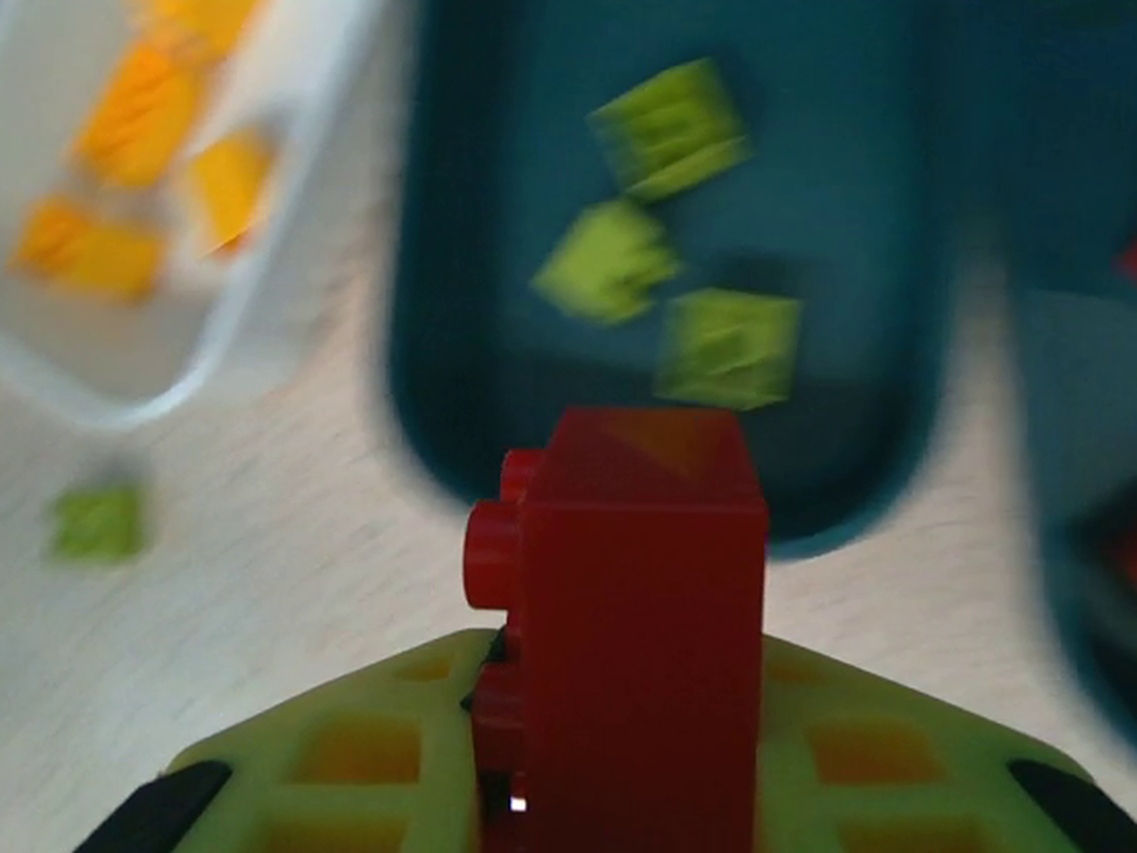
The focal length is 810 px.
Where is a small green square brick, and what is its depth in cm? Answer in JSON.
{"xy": [97, 522], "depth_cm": 33.3}
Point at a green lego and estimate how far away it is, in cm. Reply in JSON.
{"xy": [674, 134], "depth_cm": 26.9}
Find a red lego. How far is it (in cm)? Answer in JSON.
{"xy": [621, 701], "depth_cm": 5.6}
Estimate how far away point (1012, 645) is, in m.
0.243
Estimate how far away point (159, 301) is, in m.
0.350
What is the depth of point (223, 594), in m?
0.333
